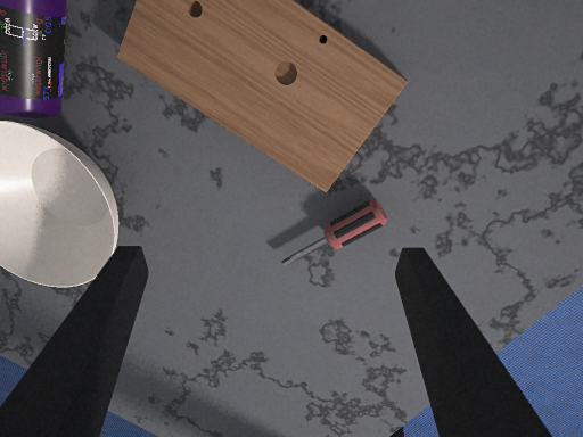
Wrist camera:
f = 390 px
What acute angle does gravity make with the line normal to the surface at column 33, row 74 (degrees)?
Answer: 56
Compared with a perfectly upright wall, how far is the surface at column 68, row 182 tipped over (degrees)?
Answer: 90
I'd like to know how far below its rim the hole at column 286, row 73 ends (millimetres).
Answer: 5
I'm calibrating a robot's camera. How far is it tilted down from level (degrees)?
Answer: 62
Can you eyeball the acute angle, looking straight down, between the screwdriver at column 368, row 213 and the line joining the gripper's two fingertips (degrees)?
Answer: 38
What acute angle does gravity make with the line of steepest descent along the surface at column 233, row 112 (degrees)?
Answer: 90
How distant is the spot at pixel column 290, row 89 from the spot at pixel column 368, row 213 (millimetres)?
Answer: 114
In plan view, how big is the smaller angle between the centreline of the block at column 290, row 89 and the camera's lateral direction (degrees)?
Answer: 32
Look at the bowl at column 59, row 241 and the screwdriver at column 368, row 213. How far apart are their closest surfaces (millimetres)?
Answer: 143
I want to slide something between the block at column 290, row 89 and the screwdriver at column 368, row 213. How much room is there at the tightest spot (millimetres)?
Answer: 28
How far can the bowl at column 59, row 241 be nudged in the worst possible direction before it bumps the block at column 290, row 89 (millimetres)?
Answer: 75
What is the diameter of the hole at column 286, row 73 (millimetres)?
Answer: 16
